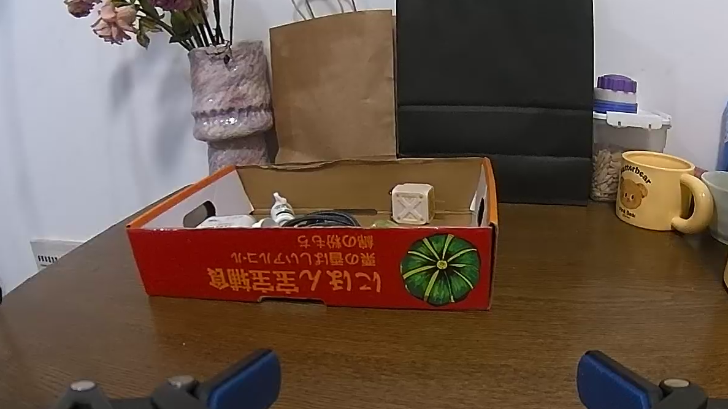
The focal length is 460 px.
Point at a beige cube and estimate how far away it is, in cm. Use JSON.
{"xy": [414, 205], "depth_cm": 50.6}
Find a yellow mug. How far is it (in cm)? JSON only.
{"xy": [659, 183], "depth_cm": 46.7}
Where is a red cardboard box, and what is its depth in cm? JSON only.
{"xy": [441, 263], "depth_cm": 32.9}
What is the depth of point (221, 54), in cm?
56.4
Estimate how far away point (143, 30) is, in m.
0.528
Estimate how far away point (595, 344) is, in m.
0.300
